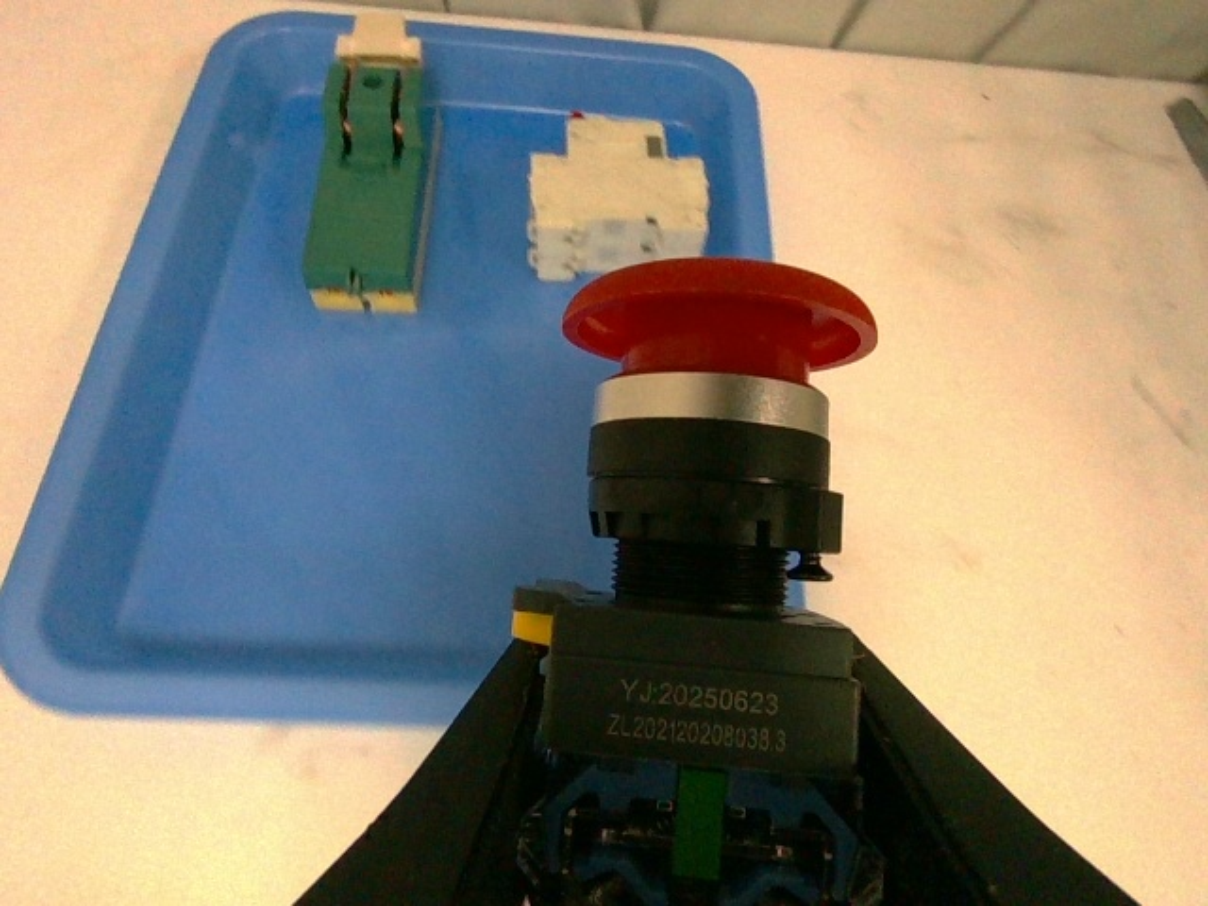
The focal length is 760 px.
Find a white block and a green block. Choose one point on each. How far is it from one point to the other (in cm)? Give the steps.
White block: at (620, 201), depth ≈ 31.7 cm
Green block: at (370, 187), depth ≈ 31.8 cm
Gap in the image plane ≈ 10.6 cm
Depth gap = 31.8 - 31.7 = 0.1 cm
Total distance = √(gap in the image plane² + depth gap²) = √(10.6² + 0.1²) = 10.6 cm
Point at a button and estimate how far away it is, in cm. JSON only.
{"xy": [716, 325], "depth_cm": 8.3}
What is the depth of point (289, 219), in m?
0.34
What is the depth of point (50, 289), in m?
0.32
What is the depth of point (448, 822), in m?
0.06
